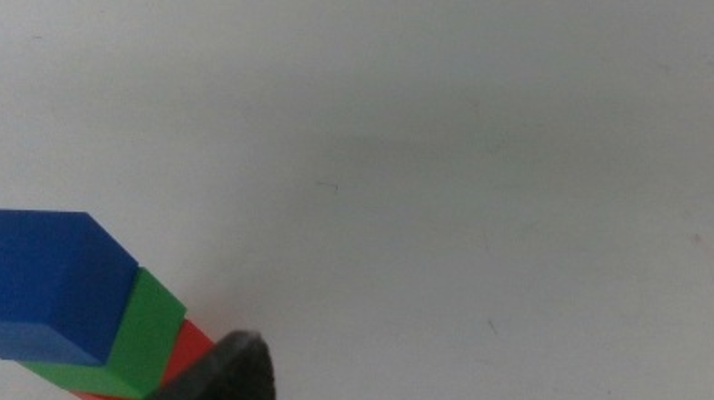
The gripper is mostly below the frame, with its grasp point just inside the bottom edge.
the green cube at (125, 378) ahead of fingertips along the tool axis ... 22 cm
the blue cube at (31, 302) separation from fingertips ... 28 cm
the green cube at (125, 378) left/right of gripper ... left
